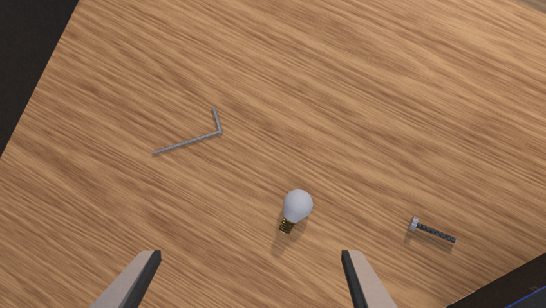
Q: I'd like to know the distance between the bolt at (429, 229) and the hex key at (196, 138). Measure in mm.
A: 214 millimeters.
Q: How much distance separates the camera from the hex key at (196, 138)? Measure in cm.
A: 38.9 centimeters.
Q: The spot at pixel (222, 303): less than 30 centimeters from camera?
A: No.
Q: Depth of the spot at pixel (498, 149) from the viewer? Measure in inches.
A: 13.8 inches.
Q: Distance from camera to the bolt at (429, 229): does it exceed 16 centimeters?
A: Yes.
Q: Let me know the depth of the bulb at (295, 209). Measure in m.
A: 0.351 meters.
